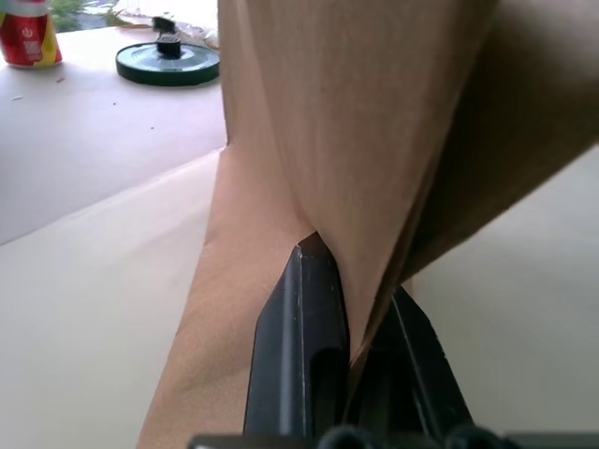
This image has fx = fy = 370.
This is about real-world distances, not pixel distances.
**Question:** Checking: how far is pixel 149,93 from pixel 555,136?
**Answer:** 40.8 centimetres.

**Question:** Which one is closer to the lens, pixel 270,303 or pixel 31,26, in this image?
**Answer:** Pixel 270,303.

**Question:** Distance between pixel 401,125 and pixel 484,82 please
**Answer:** 1.4 centimetres.

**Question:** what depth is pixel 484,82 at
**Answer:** 5.4 centimetres.

